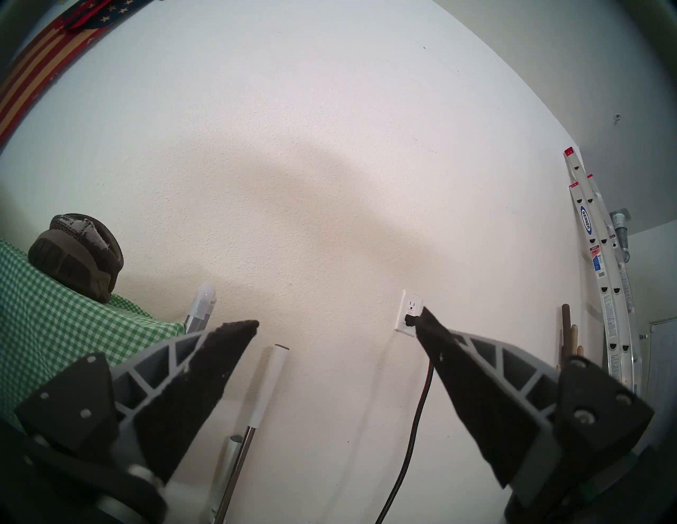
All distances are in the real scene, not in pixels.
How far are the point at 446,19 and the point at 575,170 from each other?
130.6 cm

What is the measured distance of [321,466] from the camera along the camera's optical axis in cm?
50.5

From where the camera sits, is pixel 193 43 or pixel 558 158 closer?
pixel 193 43

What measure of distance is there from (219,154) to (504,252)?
101.1 centimetres

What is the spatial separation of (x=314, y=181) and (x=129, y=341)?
1.850 feet

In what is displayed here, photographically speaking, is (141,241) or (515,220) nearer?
(141,241)

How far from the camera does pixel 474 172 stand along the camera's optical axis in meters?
0.97

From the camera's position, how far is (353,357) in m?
0.59

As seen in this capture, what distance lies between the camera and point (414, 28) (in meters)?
1.10

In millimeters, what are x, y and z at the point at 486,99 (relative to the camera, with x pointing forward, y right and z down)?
(1194, 791, -822)

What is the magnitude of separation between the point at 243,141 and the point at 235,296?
1.231 feet

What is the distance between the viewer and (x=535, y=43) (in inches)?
51.07

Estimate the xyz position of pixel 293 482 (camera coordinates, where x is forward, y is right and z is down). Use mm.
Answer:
(473, -86, 477)

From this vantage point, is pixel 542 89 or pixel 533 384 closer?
pixel 533 384

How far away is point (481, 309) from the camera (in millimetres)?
808

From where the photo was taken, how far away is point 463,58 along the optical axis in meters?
1.23

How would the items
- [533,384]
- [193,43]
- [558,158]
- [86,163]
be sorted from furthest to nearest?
[558,158]
[193,43]
[86,163]
[533,384]

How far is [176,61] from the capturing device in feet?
1.89

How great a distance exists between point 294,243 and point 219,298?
0.20 metres

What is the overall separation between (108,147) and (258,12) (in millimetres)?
683

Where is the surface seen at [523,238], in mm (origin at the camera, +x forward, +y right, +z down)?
(1017, 806, -80)

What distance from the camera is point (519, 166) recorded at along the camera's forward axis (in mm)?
1154

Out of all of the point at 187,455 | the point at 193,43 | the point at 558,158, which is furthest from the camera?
the point at 558,158
